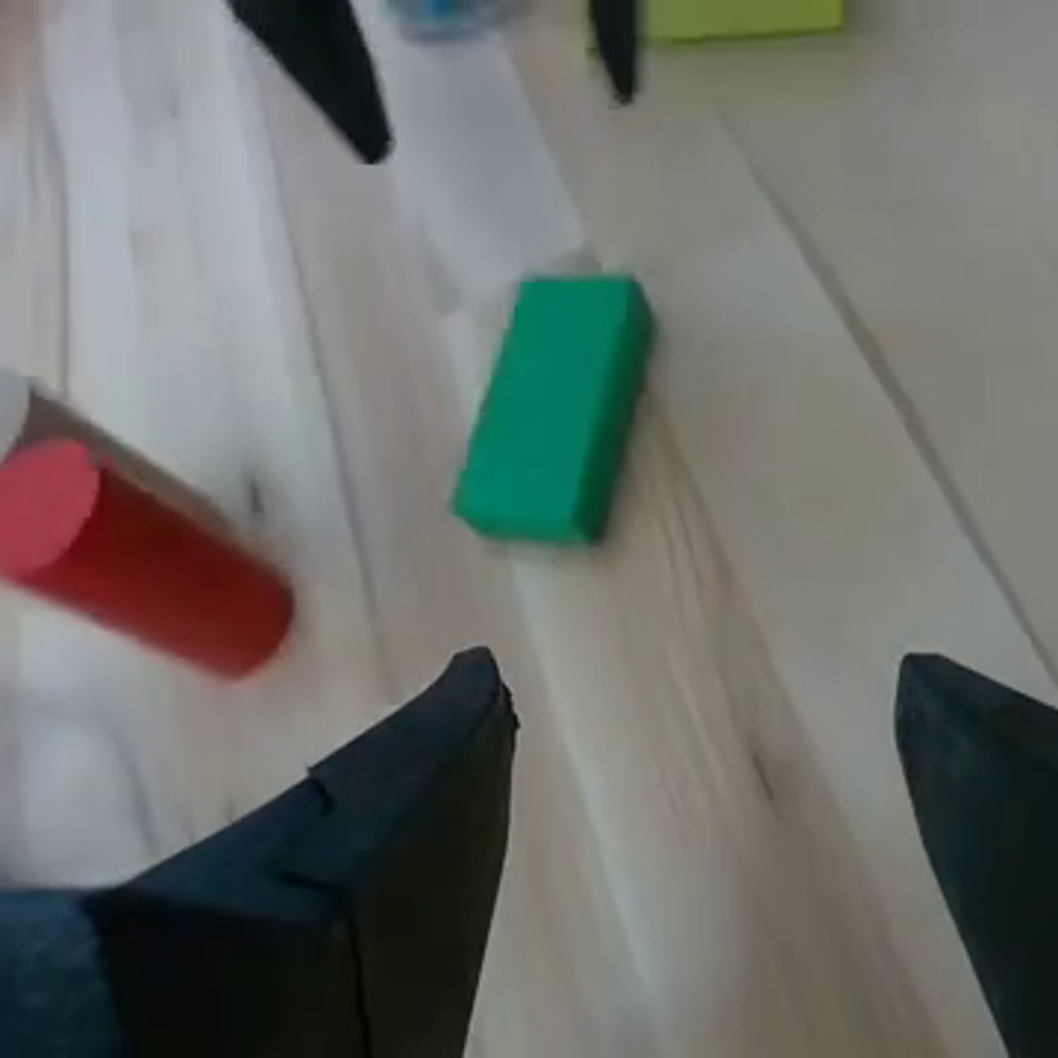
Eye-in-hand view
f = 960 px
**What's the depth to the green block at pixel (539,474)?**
I'd say 19.9 cm.

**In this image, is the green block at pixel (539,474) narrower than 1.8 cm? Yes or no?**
no

